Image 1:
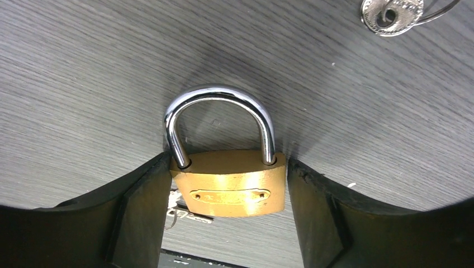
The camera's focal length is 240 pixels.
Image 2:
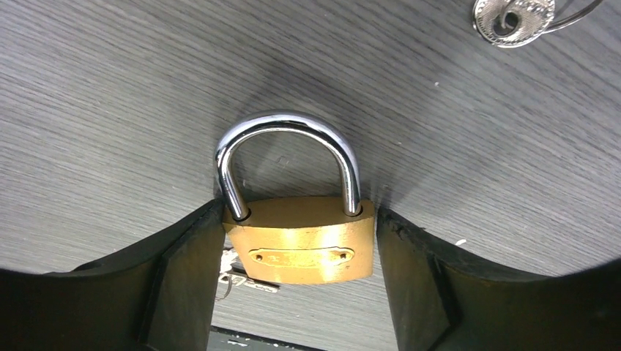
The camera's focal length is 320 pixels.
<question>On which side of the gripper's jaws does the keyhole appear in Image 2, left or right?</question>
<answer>right</answer>
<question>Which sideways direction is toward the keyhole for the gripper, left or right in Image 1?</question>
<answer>right</answer>
